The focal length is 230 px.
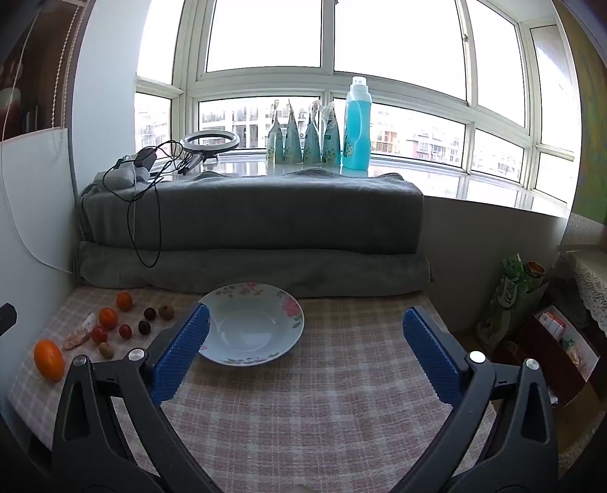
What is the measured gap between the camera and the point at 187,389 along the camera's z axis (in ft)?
0.760

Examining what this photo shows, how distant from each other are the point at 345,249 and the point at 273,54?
1064mm

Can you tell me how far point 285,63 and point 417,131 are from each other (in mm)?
790

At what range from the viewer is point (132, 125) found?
1.857 ft

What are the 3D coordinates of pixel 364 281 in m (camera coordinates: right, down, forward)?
(0.109, 0.078, 0.417)

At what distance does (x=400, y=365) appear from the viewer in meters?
0.280

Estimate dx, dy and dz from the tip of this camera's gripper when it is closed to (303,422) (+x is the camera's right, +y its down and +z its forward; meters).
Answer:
(-0.003, 0.173, 0.079)

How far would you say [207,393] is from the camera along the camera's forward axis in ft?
0.764

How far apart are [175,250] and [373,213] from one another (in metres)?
0.405

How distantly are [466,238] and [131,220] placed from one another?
75.9 cm

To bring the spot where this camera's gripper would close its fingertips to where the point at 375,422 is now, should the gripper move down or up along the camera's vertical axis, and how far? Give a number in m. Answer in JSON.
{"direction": "down", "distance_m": 0.177}

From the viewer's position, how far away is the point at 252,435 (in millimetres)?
186

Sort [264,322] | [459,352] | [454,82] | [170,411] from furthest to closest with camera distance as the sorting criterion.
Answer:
1. [454,82]
2. [264,322]
3. [170,411]
4. [459,352]

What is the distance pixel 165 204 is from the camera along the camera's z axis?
400 mm

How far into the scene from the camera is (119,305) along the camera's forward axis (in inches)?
12.99

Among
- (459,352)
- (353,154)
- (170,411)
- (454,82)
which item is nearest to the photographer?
(459,352)

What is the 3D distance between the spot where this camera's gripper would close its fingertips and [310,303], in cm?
29.6

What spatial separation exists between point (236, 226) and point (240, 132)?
0.866 metres

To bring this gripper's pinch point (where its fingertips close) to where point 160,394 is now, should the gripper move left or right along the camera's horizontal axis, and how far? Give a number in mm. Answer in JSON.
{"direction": "left", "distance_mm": 50}

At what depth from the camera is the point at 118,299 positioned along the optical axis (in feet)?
1.089

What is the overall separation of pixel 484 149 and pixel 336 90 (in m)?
1.012

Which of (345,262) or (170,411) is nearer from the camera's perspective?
(170,411)

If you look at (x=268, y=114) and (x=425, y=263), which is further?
(x=268, y=114)

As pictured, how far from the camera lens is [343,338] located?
1.103 feet

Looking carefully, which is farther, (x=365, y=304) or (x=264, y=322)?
(x=365, y=304)

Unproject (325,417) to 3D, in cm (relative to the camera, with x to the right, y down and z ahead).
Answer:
(2.4, 20.7, 21.3)

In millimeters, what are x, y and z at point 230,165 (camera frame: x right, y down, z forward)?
(-257, -256, 748)
